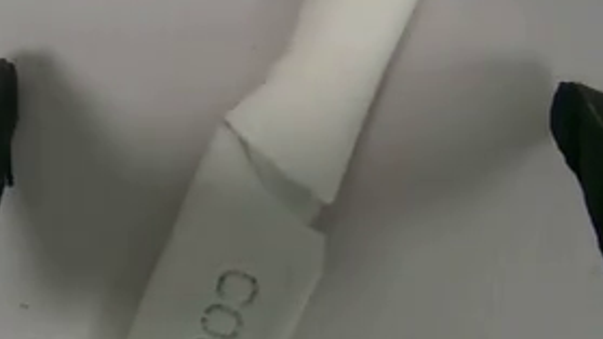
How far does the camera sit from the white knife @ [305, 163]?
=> Maybe 13.0 cm.
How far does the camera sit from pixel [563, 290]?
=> Maybe 14.8 cm.
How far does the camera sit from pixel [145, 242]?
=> Maybe 13.3 cm.
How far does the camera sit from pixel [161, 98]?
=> Maybe 12.8 cm.
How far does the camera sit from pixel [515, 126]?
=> Maybe 14.0 cm.
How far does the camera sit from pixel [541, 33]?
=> Maybe 13.8 cm.
